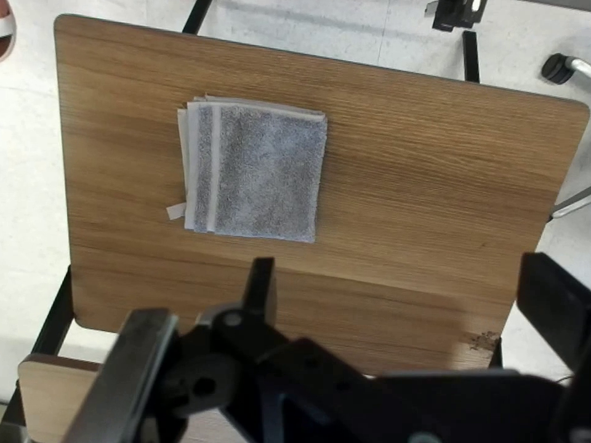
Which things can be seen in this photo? The photo shows a folded grey towel, a brown table with black legs, a pale floor, a caster wheel and parts of a black gripper.
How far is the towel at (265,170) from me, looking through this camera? approx. 52.8 centimetres
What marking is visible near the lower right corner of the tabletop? There is a small, dark, irregular scuffed patch near that corner.
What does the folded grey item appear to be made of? It appears to be made of a soft, looped-pile fabric.
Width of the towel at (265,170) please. approx. 16.2 centimetres
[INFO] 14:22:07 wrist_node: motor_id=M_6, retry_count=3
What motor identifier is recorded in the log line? M_6
